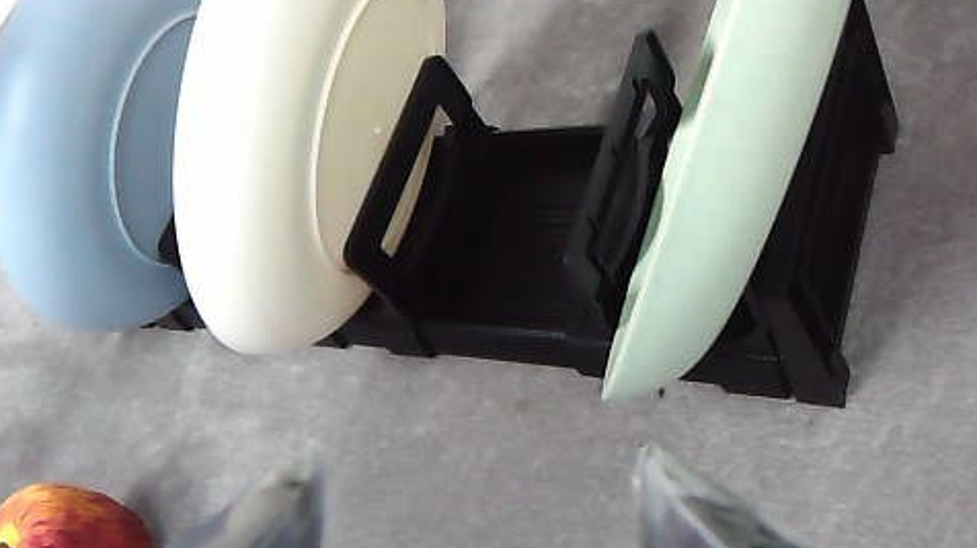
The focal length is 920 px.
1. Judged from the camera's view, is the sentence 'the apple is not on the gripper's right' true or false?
true
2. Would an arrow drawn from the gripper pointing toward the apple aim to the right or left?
left
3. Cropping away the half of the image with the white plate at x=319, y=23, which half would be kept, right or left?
right
